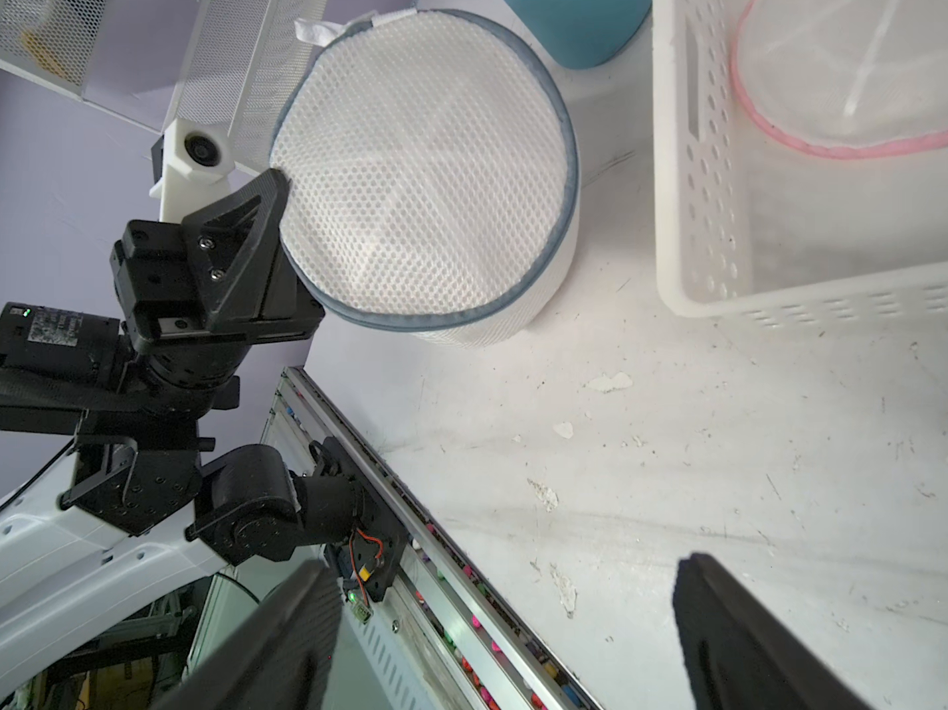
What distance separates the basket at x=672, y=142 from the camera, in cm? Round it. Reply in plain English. Looking through the camera, the basket at x=672, y=142 is about 21 centimetres away.
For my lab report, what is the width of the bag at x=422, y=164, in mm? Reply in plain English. The bag at x=422, y=164 is approximately 163 millimetres in width.
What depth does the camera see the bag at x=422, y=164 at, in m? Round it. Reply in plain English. From the viewpoint of this photo, the bag at x=422, y=164 is 0.22 metres away.
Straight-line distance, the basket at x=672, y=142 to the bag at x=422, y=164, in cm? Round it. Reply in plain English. As the crow flies, the basket at x=672, y=142 to the bag at x=422, y=164 is 12 centimetres.
